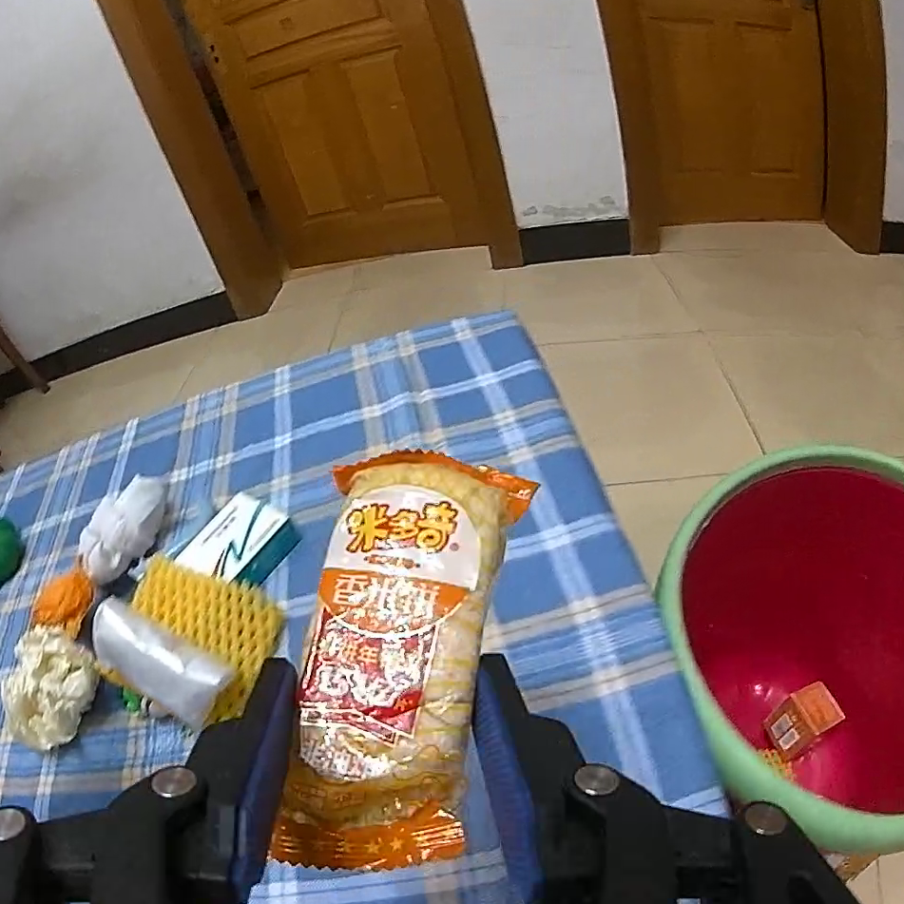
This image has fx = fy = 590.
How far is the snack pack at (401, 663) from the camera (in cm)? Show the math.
Real size: about 3.4 cm
Endpoints: (305, 647), (473, 676)
Size in pixels = sqrt((473 - 305)^2 + (676 - 647)^2) = 170 px
Distance from the camera = focal length * real size / size in pixels = 590 * 3.4 / 170 = 11.8 cm
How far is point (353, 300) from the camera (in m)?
1.79
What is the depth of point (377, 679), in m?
0.11
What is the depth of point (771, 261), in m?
1.38
